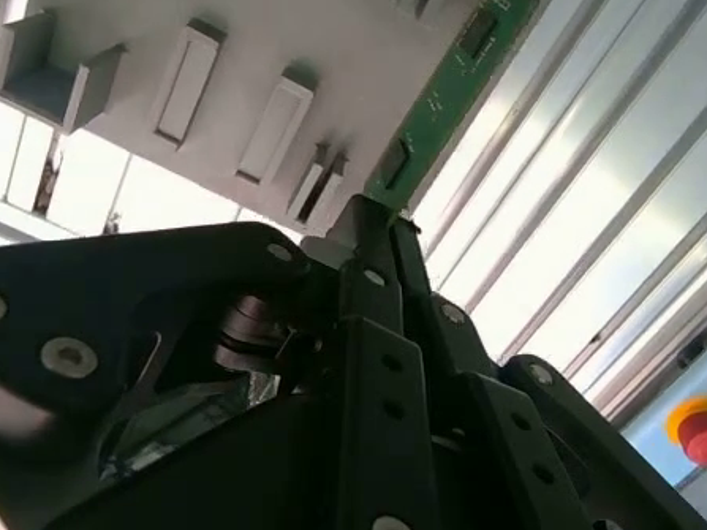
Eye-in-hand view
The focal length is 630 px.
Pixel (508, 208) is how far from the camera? Roughly 33.1cm.
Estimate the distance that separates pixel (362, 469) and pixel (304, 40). Roughly 24.7cm.
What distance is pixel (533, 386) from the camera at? Roughly 11.9cm.
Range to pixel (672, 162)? Roughly 31.4cm.
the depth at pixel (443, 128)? Roughly 16.9cm.
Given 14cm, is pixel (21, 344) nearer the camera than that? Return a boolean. True
